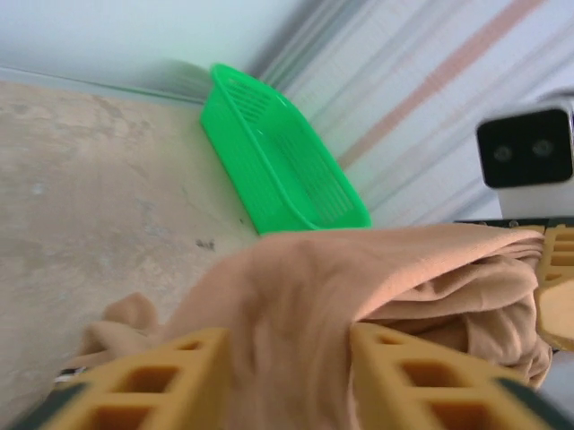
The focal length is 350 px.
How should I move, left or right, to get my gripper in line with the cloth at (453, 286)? right
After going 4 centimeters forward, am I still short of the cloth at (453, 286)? No.
